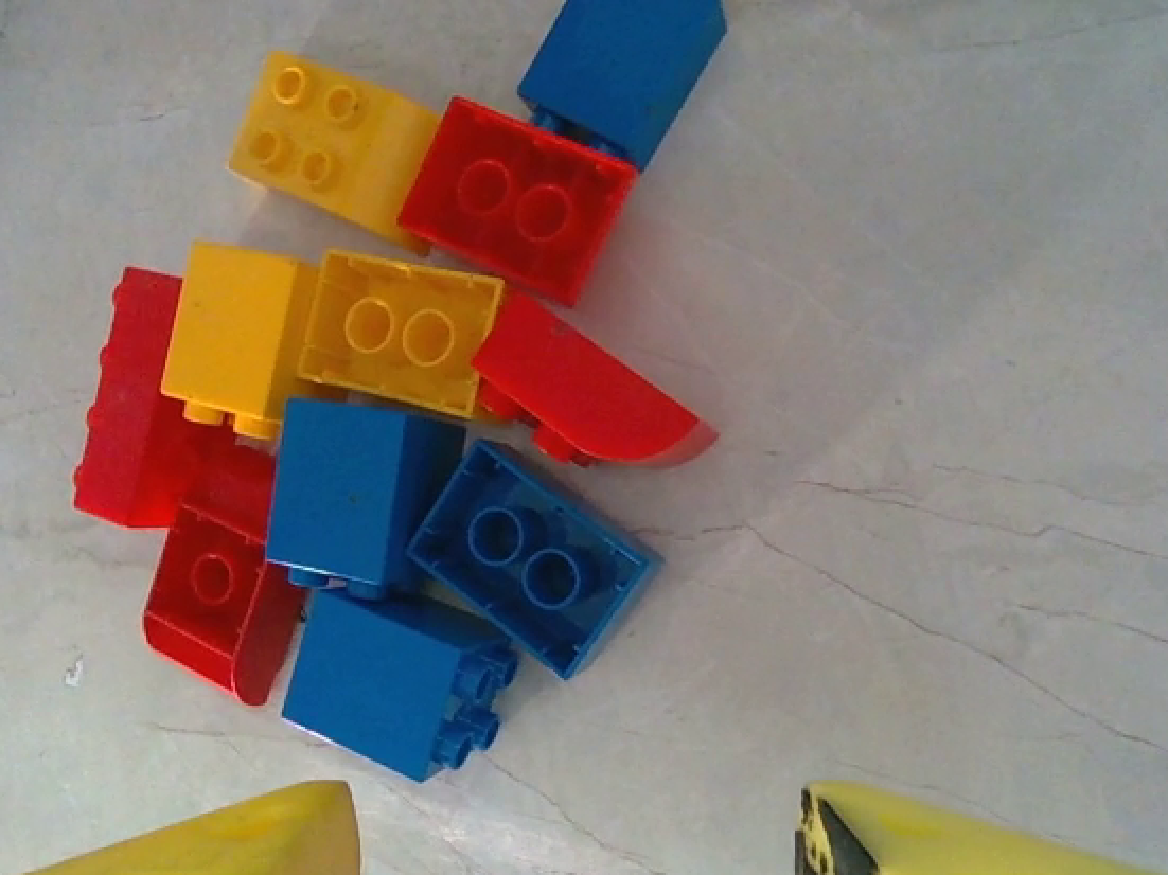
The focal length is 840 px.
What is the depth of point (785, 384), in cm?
18.8
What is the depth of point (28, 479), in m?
0.258
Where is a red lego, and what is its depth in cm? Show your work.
Position in the image: (509, 195)
Edge pixels: (485, 268), (546, 132)
Apparent size = sqrt((546 - 485)^2 + (268 - 132)^2) = 149 px
Physical size: about 3.2 cm
Depth = focal length * physical size / apparent size = 840 * 3.2 / 149 = 18.0 cm
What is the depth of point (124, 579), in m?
0.246
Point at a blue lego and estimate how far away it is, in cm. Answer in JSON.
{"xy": [611, 75], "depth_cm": 18.4}
